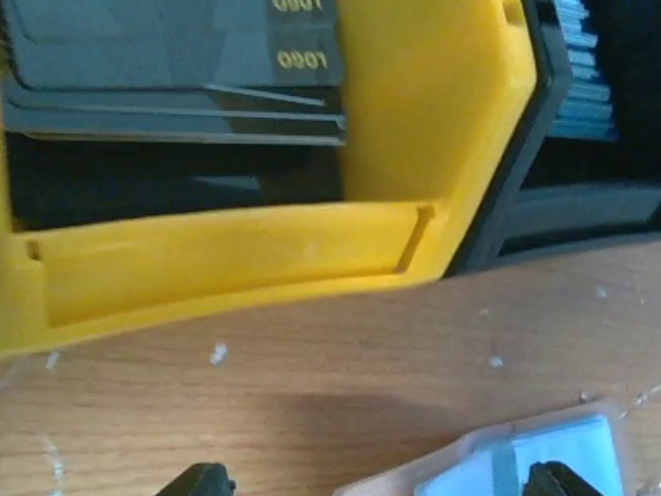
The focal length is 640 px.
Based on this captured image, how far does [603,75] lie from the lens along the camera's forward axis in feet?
0.807

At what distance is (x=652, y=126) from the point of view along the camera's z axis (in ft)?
0.779

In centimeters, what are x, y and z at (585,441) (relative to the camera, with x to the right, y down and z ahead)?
(9.5, 7.2, 23.0)

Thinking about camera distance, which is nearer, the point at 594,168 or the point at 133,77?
the point at 133,77

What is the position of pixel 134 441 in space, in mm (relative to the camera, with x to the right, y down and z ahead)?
(-50, 50, 165)

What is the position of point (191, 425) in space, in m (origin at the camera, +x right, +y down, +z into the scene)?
(-0.037, 0.048, 0.173)

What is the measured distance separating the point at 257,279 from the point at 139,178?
46mm

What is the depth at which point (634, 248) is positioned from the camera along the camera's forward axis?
278 millimetres

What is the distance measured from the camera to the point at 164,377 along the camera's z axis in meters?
0.172

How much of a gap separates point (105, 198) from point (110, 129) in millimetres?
21

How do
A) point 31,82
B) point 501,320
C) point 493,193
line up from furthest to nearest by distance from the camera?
point 501,320 > point 493,193 > point 31,82

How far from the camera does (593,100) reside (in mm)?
241

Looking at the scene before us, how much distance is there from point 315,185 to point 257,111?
3.1cm

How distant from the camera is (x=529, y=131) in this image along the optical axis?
0.509 ft

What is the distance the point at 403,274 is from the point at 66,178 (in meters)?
0.089

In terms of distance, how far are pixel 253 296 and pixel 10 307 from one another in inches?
2.04

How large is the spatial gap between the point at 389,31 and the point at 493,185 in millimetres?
51

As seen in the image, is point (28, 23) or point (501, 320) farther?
point (501, 320)

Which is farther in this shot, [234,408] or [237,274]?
[234,408]

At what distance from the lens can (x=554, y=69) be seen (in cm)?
14.8

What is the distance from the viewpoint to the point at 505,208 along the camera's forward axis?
0.564ft

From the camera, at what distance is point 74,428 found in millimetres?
159

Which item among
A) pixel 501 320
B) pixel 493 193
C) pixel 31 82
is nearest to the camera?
pixel 31 82
